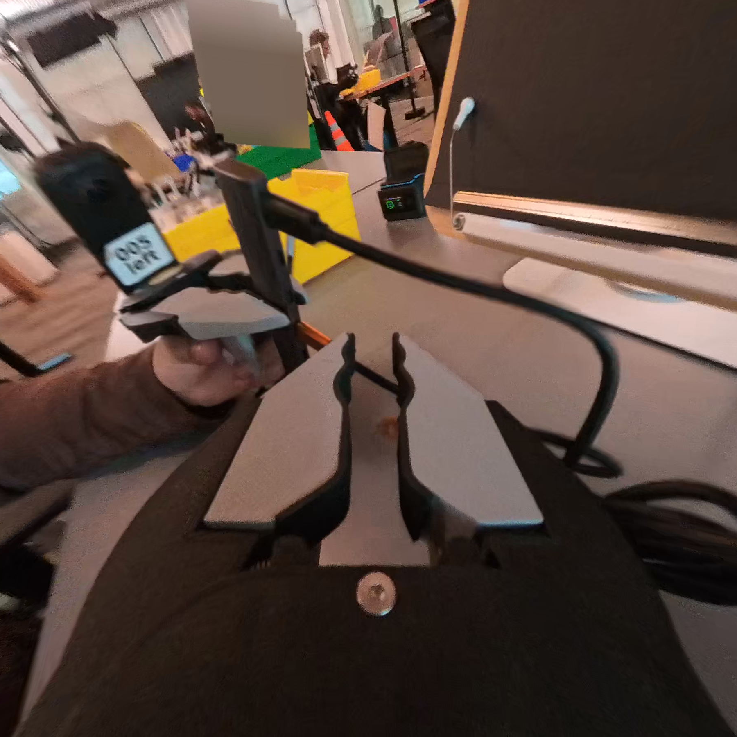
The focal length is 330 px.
I want to know how far the spot at pixel x=494, y=376 is from the camera. Tell me briefly.
Close to 25.9 centimetres.
Range to the spot at pixel x=414, y=572? Tell me briefly.
It's roughly 5.2 centimetres from the lens.
What's the distance to the spot at pixel x=317, y=73 from the camera position? Tell me briefly.
Its depth is about 327.9 centimetres.
